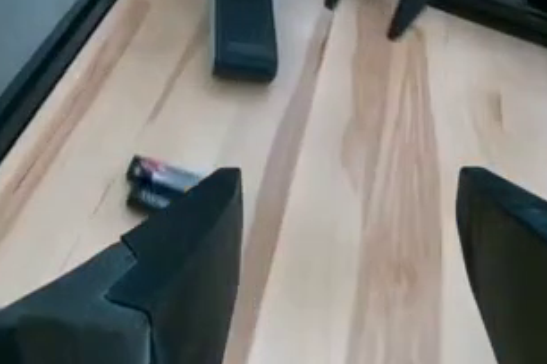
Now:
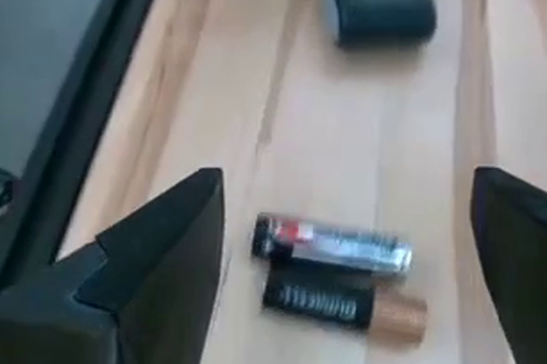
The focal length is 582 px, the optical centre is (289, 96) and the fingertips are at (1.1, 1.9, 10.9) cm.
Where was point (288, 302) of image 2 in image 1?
[143, 200]
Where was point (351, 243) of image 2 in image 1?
[190, 180]
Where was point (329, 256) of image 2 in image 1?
[174, 182]
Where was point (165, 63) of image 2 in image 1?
[96, 65]
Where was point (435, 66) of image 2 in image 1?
[274, 100]
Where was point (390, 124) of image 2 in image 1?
[234, 129]
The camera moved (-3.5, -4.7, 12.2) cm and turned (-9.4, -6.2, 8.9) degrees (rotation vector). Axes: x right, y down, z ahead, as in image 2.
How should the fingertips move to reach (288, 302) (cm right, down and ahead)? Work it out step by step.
Same point in image 1: (143, 200)
Lens distortion: small
With the camera's turn undone = (143, 200) rotated by (9.4, 6.2, -8.9) degrees = (220, 118)
Disparity in y = 118 - 302 = -184 px
Pixels from centre = 118 - 96 = 22 px
Depth = (focal length * move down - pixels from centre * move ahead) / disparity = (582 * (-4.7) - 22 * 12.2) / (-184) = (-2735.4 - 268.4) / (-184) = -3003.8 / (-184) = 16.3 cm
Right of the camera = (x - centre x) * depth / focal length = (288 - 289) * 16.3 / 582 = 0.0 cm
Down from the camera = (y - centre y) * depth / focal length = (302 - 96) * 16.3 / 582 = 5.8 cm
From the fingertips = (right, down, depth) - fingertips = (0.0, 5.8, 16.3) - (1.1, 1.9, 10.9) = (-1.1, 3.9, 5.4) cm
If I closed now, would that point be between the fingertips? no
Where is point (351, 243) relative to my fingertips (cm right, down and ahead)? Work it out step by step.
Same point in image 1: (190, 180)
Lens distortion: small
With the camera's turn undone = (190, 180) rotated by (9.4, 6.2, -8.9) degrees = (261, 93)
Disparity in y = 93 - 243 = -150 px
Pixels from centre = 93 - 96 = -3 px
Depth = (focal length * move down - pixels from centre * move ahead) / disparity = (582 * (-4.7) - (-3) * 12.2) / (-150) = (-2735.4 - (-36.6)) / (-150) = -2698.8 / (-150) = 18.0 cm
Right of the camera = (x - centre x) * depth / focal length = (351 - 289) * 18.0 / 582 = 1.9 cm
Down from the camera = (y - centre y) * depth / focal length = (243 - 96) * 18.0 / 582 = 4.5 cm
From the fingertips = (right, down, depth) - fingertips = (1.9, 4.5, 18.0) - (1.1, 1.9, 10.9) = (0.8, 2.6, 7.1) cm
If I closed now, would that point be between the fingertips? no
